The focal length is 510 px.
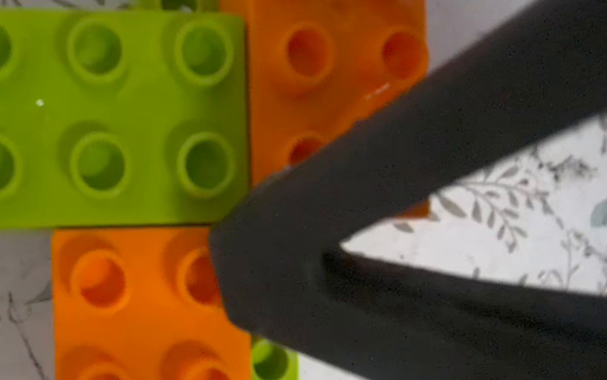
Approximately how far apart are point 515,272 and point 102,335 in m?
0.109

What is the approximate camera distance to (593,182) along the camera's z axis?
0.516 feet

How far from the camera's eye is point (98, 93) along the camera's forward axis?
8.0 centimetres

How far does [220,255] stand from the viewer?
7.4 centimetres

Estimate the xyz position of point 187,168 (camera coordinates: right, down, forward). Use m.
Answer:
(-0.020, -0.003, 0.083)

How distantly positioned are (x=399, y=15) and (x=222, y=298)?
58 mm

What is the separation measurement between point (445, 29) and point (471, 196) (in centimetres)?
3.9

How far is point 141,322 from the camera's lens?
76 millimetres

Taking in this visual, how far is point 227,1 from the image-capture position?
10.5cm

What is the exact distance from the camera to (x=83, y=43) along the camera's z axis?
0.264 feet

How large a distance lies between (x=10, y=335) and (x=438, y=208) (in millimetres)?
104

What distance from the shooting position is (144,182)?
8.1 cm

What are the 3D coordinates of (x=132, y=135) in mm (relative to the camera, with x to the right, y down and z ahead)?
(-28, -9, 81)

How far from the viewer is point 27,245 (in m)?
0.096

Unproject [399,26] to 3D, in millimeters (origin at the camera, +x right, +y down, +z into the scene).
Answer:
(14, -25, 99)

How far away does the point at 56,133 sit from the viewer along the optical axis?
7.6 cm

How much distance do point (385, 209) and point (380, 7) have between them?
0.173 feet

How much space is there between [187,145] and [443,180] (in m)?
0.043
